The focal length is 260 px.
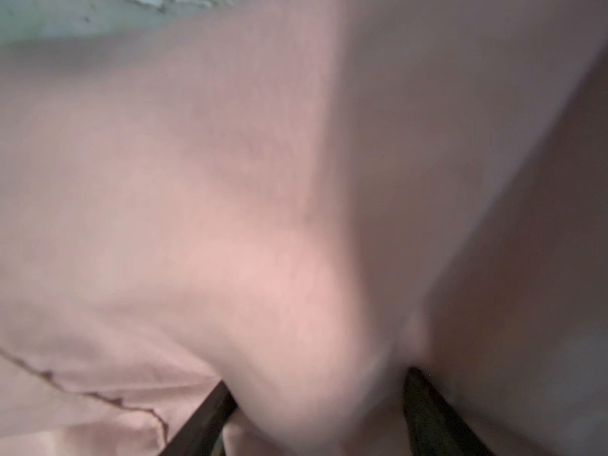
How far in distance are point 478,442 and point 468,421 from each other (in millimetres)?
29

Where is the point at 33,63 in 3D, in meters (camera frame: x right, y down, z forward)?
(-0.071, -0.041, 0.073)

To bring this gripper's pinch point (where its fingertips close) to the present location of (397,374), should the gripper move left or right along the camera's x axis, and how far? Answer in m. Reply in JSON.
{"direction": "right", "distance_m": 0.029}

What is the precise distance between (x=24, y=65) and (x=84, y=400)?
0.333ft

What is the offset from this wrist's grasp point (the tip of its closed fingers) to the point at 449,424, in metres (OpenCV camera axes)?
(0.036, -0.003, -0.025)

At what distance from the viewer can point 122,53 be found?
0.072 meters

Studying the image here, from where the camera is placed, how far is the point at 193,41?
7.0 centimetres

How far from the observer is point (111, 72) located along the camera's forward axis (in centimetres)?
7.2

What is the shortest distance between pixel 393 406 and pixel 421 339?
2.9 centimetres

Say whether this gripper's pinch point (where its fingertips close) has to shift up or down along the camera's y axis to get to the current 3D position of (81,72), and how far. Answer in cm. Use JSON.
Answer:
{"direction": "up", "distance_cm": 9.2}

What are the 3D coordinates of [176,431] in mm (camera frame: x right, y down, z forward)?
(-48, 72, 98)

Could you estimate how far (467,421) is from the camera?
8.5 centimetres

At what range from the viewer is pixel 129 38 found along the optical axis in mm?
72

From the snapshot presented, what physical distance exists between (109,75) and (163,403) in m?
0.102

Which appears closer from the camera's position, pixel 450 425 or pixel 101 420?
pixel 450 425

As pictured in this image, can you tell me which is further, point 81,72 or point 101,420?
point 101,420

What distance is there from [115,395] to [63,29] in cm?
10.9

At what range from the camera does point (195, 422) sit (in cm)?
7.3

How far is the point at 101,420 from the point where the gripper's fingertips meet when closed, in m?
0.082

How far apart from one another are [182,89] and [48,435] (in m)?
0.131

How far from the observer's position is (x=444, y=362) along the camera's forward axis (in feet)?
0.277

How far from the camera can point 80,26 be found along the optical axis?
0.238 ft

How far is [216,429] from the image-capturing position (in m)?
0.077

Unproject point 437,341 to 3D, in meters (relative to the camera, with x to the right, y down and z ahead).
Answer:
(0.046, 0.036, 0.084)
